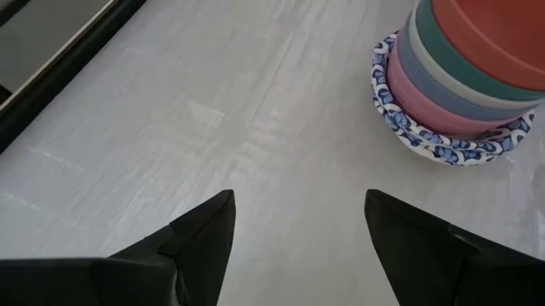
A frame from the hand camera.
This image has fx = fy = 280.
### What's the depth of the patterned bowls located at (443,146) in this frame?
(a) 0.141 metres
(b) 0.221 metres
b

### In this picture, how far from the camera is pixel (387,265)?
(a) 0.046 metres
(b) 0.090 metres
b

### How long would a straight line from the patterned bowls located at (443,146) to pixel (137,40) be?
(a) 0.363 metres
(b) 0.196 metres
a

